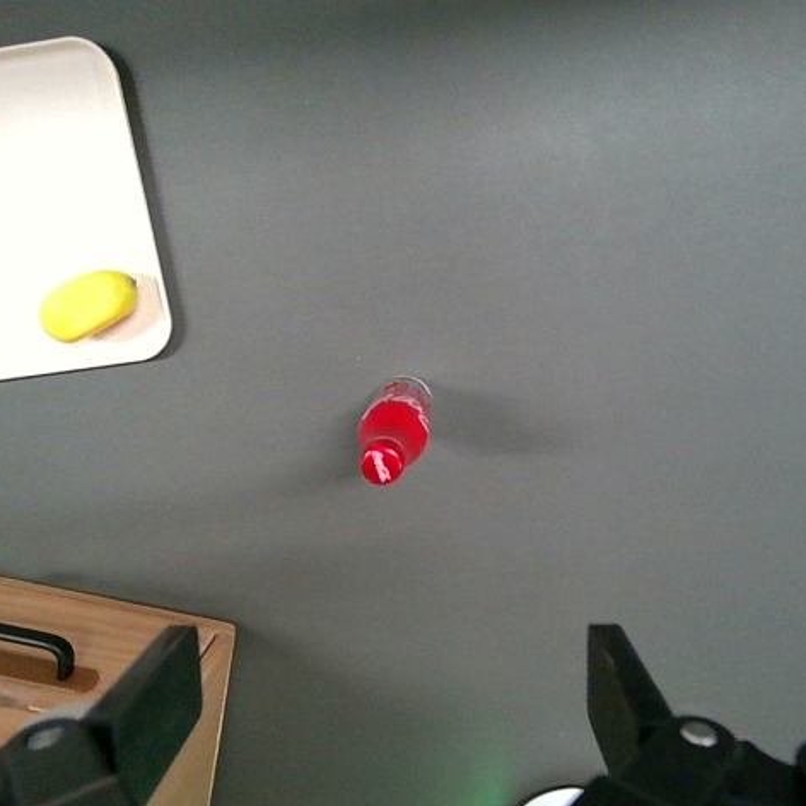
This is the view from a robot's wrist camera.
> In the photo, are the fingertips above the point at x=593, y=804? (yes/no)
Yes.
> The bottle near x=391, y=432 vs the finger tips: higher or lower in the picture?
Higher.
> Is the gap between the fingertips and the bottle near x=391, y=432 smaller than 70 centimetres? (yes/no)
Yes.
